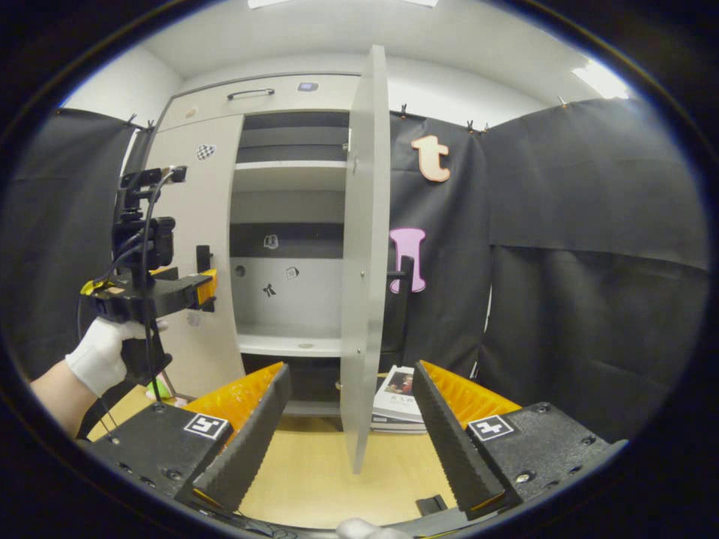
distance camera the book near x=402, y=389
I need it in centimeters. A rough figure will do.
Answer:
69 centimeters
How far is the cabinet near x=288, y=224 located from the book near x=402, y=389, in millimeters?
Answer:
718 millimeters
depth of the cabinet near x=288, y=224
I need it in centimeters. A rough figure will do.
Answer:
74 centimeters
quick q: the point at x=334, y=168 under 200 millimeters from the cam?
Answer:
nope
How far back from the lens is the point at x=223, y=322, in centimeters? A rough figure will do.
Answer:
44 centimeters
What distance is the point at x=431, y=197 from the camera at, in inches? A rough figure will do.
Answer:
40 inches
